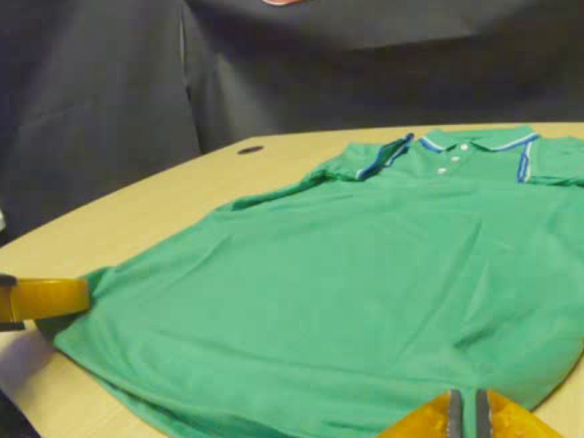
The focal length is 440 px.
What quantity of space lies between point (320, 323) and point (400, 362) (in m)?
0.067

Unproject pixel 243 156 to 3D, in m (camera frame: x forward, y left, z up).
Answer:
(0.841, 0.101, 0.134)

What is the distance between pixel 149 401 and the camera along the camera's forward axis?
0.703 feet

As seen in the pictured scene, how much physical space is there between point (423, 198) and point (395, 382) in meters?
0.259

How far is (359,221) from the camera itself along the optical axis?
0.389 m

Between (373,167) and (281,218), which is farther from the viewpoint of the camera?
(373,167)

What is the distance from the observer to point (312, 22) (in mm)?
876

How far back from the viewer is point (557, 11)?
21.11 inches

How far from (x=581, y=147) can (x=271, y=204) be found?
373 mm

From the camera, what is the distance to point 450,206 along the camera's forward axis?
36.7 centimetres

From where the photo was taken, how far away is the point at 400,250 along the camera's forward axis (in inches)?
12.42

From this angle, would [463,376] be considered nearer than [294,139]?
Yes

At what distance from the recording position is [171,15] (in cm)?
108.4

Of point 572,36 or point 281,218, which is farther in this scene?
point 572,36

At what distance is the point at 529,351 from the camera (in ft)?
0.550

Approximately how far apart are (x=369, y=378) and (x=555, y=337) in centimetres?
9.2

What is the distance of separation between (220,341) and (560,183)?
1.092 feet

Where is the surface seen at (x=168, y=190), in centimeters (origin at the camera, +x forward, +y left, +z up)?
(72.3, 21.9, 5.3)

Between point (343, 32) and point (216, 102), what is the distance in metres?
0.453

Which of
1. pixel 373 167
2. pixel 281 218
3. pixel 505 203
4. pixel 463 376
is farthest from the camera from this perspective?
pixel 373 167

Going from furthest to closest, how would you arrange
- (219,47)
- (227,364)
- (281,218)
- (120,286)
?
(219,47) > (281,218) > (120,286) > (227,364)

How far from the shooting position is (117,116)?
1.045 m

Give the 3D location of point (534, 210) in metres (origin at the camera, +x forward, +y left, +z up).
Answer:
(0.313, -0.199, 0.008)
